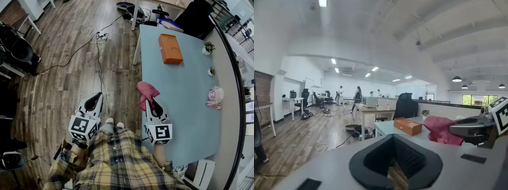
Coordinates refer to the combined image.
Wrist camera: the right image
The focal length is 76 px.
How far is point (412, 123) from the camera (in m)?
0.659
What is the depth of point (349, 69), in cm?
527.9
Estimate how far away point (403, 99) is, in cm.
146.7
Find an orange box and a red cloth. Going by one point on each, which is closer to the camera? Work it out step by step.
Orange box: pixel (407, 125), depth ≈ 61.7 cm
Red cloth: pixel (444, 128), depth ≈ 19.4 cm
Depths: 19.4 < 61.7
Closer: red cloth
